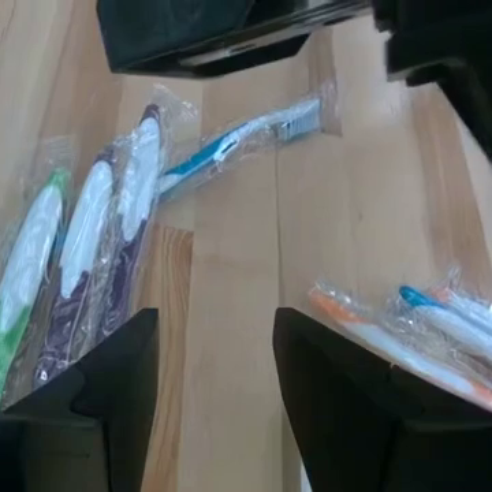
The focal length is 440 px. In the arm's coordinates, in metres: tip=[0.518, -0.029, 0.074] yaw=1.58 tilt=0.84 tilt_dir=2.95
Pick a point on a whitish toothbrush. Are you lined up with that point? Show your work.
Whitish toothbrush: pixel (294, 122)
Spot straight below the gripper: (165, 384)
Offset right in the picture ≈ 0.071 m
Offset up in the picture ≈ 0.147 m
Picture right, in the arm's axes = (cos(yaw), sin(yaw)) = (cos(1.58), sin(1.58)) = (-0.009, 1.000)
Picture up, in the arm's axes = (-sin(yaw), cos(yaw)) = (-1.000, -0.009)
Move = offset right × picture right + offset up × picture up = 0.071 × (-0.009, 1.000) + 0.147 × (-1.000, -0.009) = (-0.148, 0.070) m
Goal = tip + move = (0.518, -0.029) + (-0.148, 0.070) = (0.370, 0.041) m
Length of the move = √((-0.148)² + 0.070²) = 0.164 m
Lined up (within 0.02 m)? 0.164 ≥ 0.02, so no
